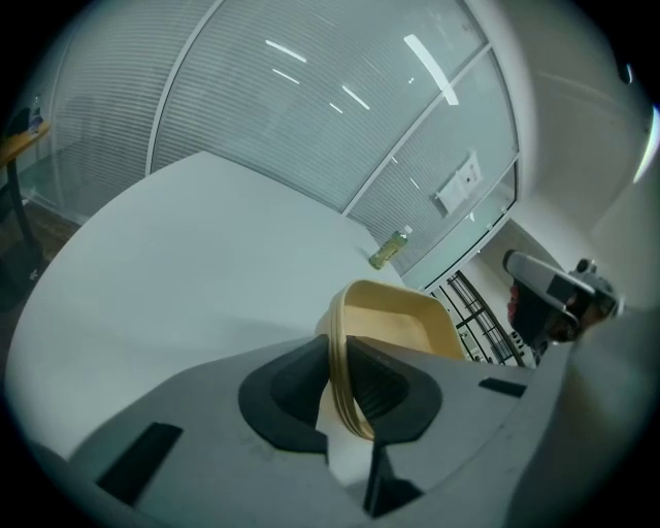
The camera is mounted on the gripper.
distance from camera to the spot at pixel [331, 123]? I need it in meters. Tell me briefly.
From the viewpoint of this photo, the spot at pixel [331, 123] is 0.562 m away.
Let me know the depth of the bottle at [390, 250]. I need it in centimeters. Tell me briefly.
From where the picture was taken, the bottle at [390, 250] is about 57.6 cm away.
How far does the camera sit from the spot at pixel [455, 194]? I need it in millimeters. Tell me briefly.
The distance from the camera to the spot at pixel [455, 194] is 1002 mm.
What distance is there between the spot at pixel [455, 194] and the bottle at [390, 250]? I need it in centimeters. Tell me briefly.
The distance from the spot at pixel [455, 194] to the bottle at [390, 250] is 101.5 cm.
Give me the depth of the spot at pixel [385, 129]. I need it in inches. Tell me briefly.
In this image, the depth of the spot at pixel [385, 129] is roughly 24.3 in.
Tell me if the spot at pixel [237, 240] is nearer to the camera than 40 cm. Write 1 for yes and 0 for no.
1
